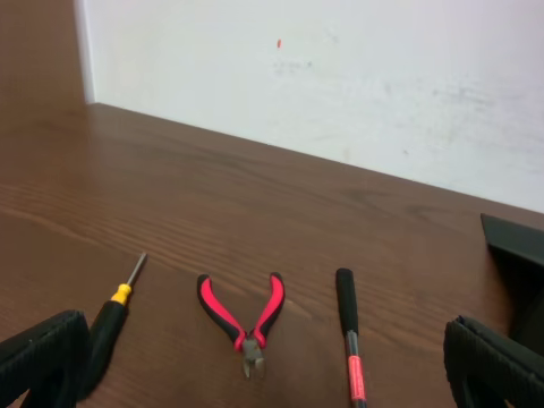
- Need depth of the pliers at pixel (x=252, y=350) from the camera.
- Around 27.8 cm.
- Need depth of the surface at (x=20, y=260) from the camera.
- Around 33.7 cm.
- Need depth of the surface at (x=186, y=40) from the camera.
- Around 60.4 cm.
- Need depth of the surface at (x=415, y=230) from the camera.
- Around 47.0 cm.
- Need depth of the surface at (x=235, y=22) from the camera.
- Around 56.7 cm.
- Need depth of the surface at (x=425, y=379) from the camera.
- Around 28.7 cm.
